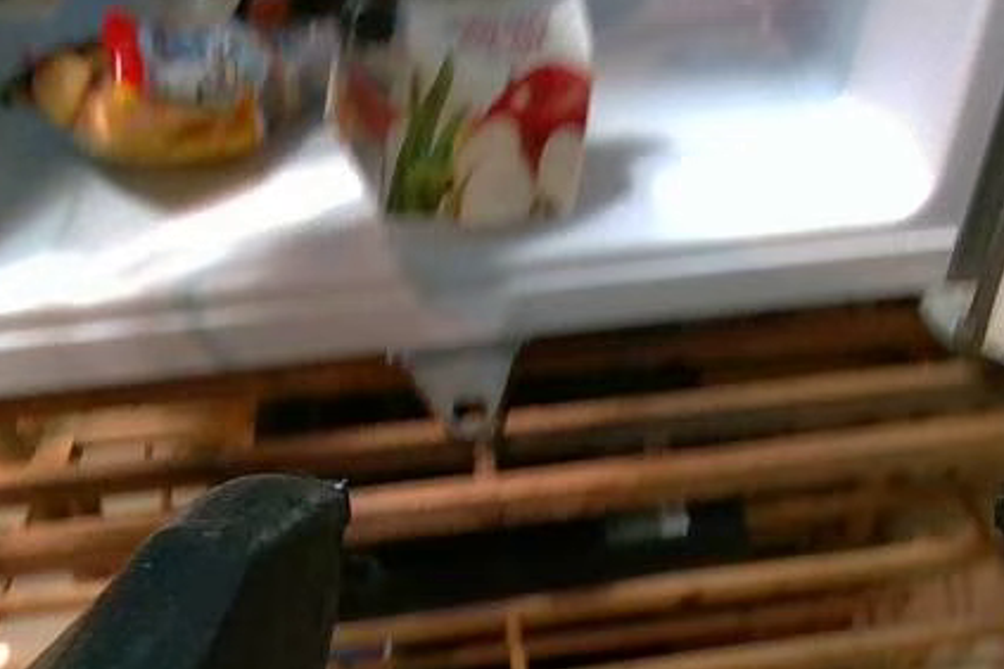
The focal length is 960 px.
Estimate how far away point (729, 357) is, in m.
0.367
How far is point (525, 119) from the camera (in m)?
0.309
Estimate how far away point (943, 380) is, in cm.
35.0
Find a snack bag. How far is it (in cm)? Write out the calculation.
Location: (459, 100)
Edge pixels: (350, 40), (589, 40)
Span in the image = 589 - 350 = 239 px
True span ~ 7.4 cm
Distance from the camera = focal length * true span / span in the image = 960 * 7.4 / 239 = 29.7 cm
